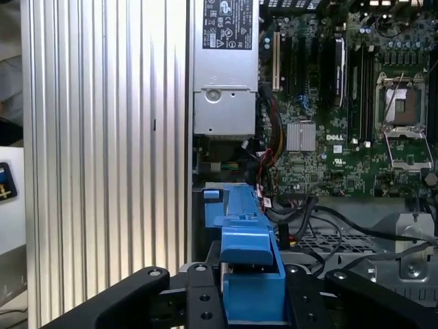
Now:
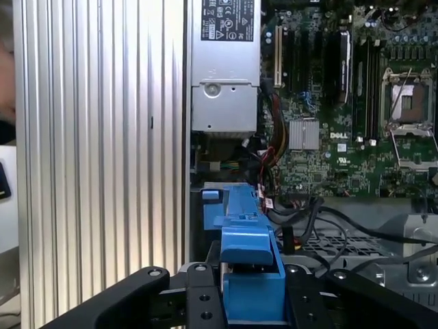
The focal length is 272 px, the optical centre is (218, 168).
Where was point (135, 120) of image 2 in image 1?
[139, 122]
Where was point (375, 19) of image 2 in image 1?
[369, 25]
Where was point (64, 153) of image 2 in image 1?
[70, 155]
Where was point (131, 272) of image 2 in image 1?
[134, 270]
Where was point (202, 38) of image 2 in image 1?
[203, 47]
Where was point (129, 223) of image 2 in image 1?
[132, 222]
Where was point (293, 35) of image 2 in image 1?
[290, 41]
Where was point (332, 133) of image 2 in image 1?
[328, 135]
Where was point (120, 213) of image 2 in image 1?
[124, 212]
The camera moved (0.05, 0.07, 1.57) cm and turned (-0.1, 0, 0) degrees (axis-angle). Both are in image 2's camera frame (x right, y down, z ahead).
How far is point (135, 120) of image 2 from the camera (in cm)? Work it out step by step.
In image 1: (139, 122)
Lens distortion: small
Without the rotation = (139, 122) rotated by (0.1, 0, 0) degrees = (139, 122)
Shift in x = 139 - 135 = 4 px, too small to triangulate
Depth ≈ 42.6 cm
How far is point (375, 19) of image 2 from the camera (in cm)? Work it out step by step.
In image 1: (369, 25)
Lens distortion: small
Without the rotation = (369, 25) rotated by (0.1, 0, 0) degrees = (369, 24)
Shift in x = 369 - 375 = -6 px, too small to triangulate
Depth ≈ 39.2 cm
